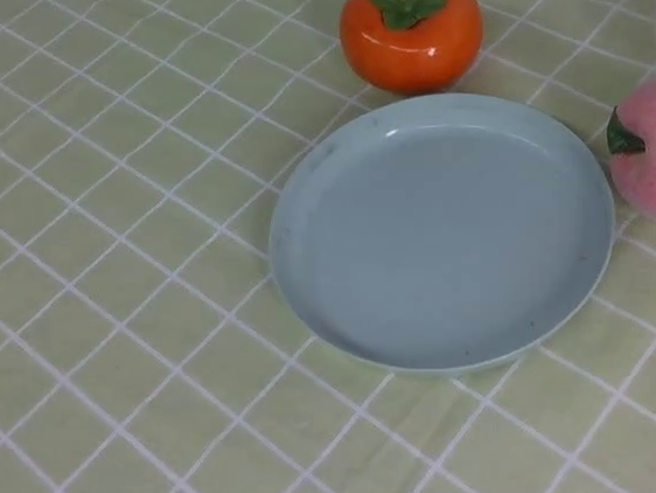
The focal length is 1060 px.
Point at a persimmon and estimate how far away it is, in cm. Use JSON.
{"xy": [410, 14], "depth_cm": 63.5}
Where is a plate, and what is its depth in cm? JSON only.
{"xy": [441, 234], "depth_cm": 58.5}
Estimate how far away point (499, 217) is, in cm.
58.5
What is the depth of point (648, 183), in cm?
52.9
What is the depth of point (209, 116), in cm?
70.0
